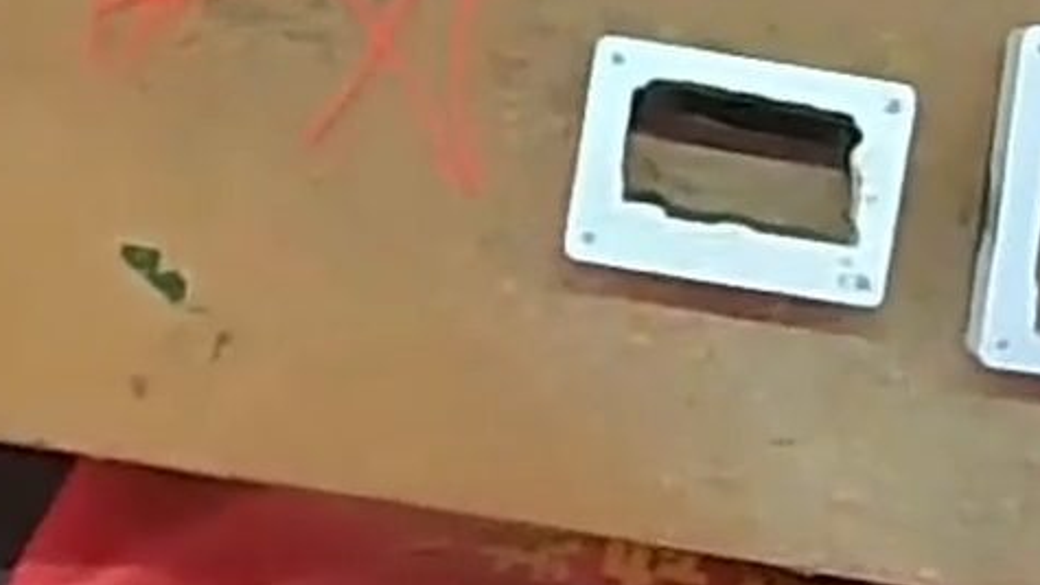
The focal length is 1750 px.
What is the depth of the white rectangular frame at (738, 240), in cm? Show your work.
Edge pixels: (575, 149), (903, 202)
Actual span ≈ 5.9 cm
Span in the image = √((903 - 575)² + (202 - 149)²) = 332 px
Distance from the camera = focal length · actual span / span in the image = 1750 · 5.9 / 332 = 31.1 cm
